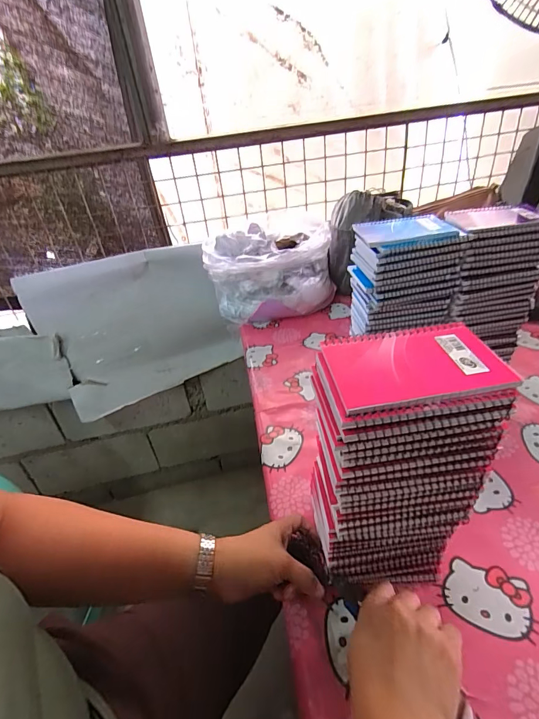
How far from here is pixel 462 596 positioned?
41.6 cm

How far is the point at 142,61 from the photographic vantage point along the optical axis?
2.181 feet

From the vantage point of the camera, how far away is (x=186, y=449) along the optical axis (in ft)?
4.306

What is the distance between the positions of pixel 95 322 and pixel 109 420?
33.9 cm

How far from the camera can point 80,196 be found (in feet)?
2.868

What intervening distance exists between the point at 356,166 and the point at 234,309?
50.2 centimetres

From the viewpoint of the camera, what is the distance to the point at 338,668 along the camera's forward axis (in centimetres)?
37.6

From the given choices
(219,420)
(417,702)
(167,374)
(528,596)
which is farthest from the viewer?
(219,420)

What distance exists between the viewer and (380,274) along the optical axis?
520mm

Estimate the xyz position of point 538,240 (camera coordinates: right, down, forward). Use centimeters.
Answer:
(38.8, -17.5, 52.1)

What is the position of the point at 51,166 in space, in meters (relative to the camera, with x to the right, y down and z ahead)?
(-0.491, -0.438, 0.794)

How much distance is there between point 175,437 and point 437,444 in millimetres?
1097

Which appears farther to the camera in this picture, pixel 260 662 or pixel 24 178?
pixel 260 662

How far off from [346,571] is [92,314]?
864 millimetres

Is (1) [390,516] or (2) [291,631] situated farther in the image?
(2) [291,631]

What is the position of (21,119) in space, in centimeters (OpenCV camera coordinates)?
(-56.2, -54.9, 79.7)

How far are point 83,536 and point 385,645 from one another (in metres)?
0.280

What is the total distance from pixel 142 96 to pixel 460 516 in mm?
899

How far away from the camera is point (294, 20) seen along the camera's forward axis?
4.078 ft

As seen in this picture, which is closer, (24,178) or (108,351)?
(24,178)

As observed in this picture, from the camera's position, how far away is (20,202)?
2.669ft

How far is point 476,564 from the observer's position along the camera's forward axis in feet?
1.434

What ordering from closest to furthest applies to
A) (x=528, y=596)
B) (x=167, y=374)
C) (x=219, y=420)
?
(x=528, y=596)
(x=167, y=374)
(x=219, y=420)
